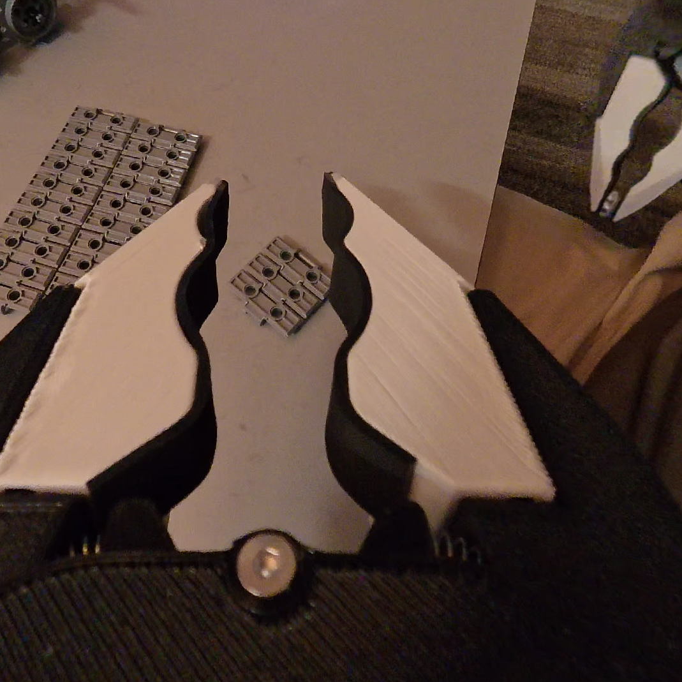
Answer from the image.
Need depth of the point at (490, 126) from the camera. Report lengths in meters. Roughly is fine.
Approx. 0.29 m
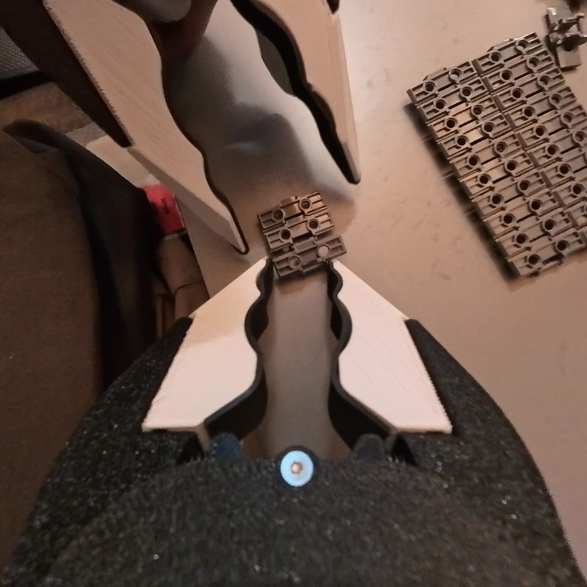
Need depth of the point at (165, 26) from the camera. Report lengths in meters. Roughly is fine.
Approx. 0.14 m
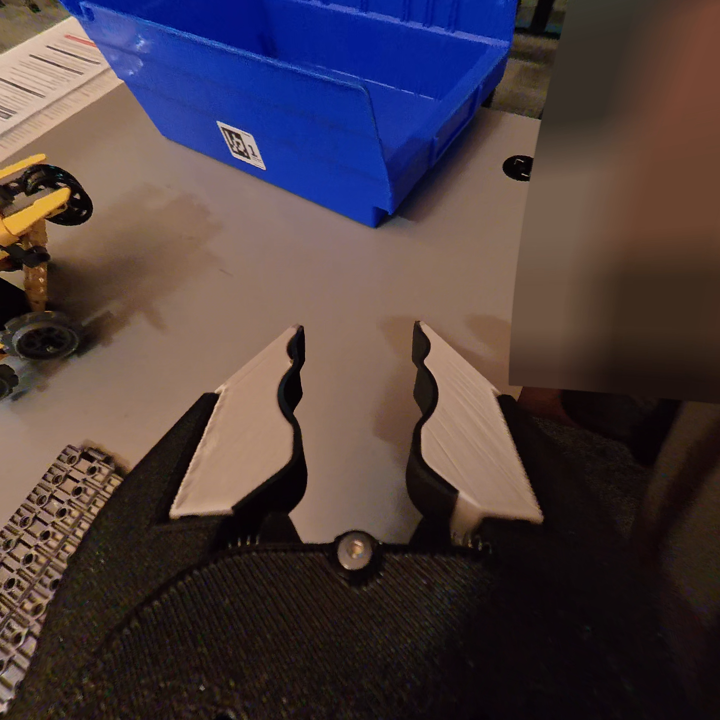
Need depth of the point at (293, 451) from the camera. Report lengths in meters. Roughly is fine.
Approx. 0.07 m
